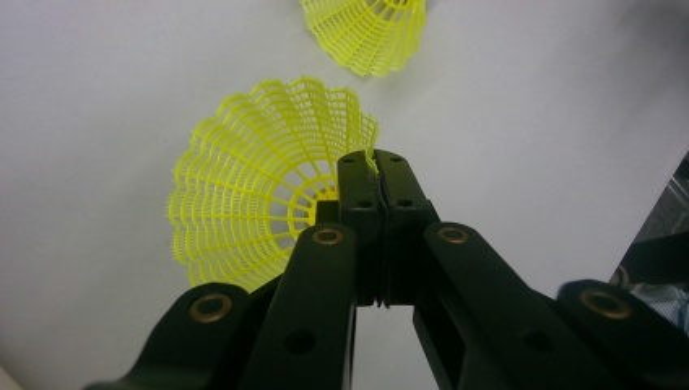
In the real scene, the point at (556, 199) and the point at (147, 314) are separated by 22.3 cm, point to point.
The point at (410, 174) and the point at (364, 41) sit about 11.3 cm from each other.
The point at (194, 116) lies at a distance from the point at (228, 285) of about 12.3 cm.
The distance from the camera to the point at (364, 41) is 19.0 cm.
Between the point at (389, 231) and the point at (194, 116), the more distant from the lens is the point at (194, 116).
